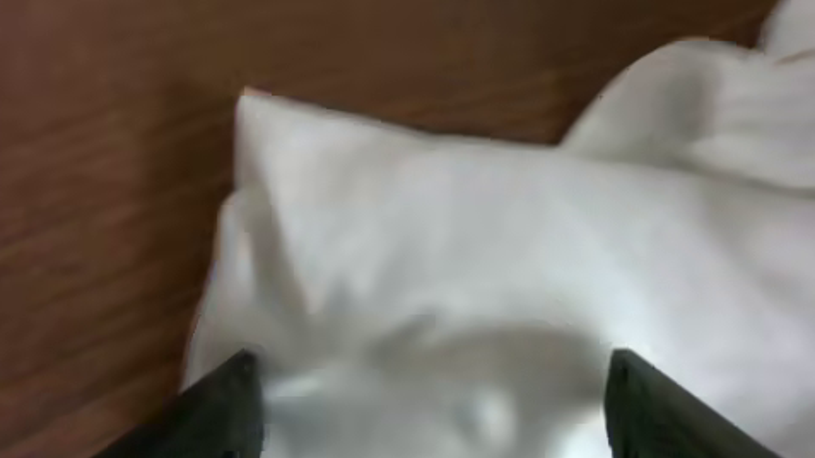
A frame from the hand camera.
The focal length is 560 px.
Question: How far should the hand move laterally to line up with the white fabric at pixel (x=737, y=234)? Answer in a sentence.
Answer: Seen from the wrist camera, the white fabric at pixel (x=737, y=234) is offset from the fingertips by 6.7 centimeters right.

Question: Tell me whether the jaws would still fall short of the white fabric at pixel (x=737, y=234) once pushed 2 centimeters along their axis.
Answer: Yes.

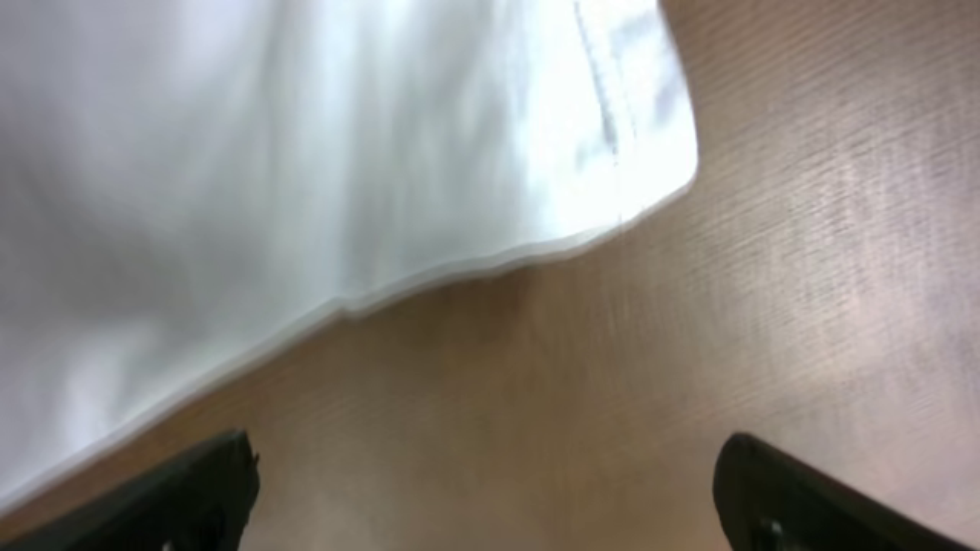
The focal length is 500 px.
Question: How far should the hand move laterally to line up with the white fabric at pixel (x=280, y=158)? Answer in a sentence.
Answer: Seen from the wrist camera, the white fabric at pixel (x=280, y=158) is offset from the fingertips by 5.2 centimeters left.

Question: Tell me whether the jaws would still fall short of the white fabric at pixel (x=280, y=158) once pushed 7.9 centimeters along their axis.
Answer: No.

